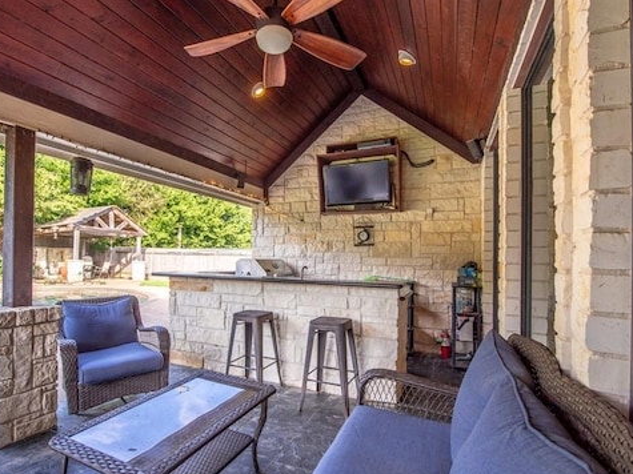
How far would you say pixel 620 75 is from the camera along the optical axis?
3.58 ft

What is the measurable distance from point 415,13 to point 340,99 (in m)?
2.64

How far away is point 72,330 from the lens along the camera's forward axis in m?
2.67

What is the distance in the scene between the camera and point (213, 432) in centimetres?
152

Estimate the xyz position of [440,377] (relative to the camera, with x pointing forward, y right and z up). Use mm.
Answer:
(3857, 1263, -1465)

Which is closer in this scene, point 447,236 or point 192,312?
point 192,312

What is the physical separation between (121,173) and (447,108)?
3600 millimetres

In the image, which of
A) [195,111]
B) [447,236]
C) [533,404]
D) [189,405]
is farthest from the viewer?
[447,236]

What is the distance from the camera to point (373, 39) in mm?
3339

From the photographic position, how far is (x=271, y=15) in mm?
2201

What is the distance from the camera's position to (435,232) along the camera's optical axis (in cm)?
497

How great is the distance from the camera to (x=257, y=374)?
3.21 m

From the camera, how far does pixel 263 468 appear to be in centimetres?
202

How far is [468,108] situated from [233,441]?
355cm

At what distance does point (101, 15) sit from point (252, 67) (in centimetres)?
151

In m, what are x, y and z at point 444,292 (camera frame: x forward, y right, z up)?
(4.85, 1.62, -0.73)

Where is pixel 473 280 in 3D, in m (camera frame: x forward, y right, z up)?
(4.43, 1.80, -0.52)

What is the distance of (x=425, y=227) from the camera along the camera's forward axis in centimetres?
501

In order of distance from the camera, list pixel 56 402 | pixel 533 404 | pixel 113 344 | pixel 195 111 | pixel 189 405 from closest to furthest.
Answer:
1. pixel 533 404
2. pixel 189 405
3. pixel 56 402
4. pixel 113 344
5. pixel 195 111

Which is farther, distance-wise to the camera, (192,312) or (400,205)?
(400,205)

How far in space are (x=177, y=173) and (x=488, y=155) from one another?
3.52 metres

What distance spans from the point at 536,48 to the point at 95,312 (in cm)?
347

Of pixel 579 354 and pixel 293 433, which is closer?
pixel 579 354
